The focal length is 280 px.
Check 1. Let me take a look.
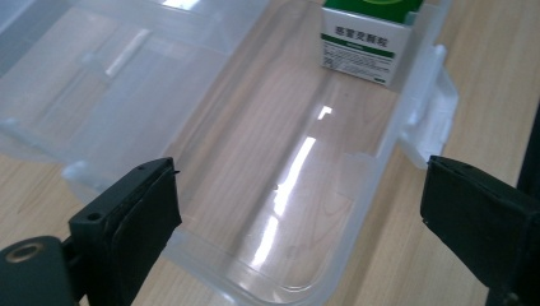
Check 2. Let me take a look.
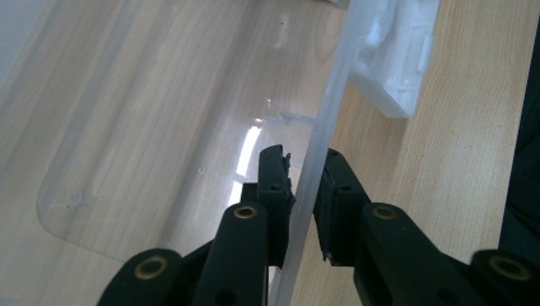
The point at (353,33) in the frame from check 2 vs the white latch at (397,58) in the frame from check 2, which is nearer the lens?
point at (353,33) in the frame from check 2

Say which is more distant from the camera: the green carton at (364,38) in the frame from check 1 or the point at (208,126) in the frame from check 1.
point at (208,126) in the frame from check 1

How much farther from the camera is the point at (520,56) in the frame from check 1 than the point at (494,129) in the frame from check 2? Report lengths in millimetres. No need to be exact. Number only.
100

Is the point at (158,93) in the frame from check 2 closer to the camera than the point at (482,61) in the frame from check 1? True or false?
true

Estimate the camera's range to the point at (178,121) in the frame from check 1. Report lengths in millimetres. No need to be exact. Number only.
307

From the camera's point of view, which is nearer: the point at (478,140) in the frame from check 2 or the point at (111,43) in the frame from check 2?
point at (478,140) in the frame from check 2

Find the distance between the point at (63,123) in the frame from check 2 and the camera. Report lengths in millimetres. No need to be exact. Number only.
205

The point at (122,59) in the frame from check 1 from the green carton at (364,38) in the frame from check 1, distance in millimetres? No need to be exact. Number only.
300

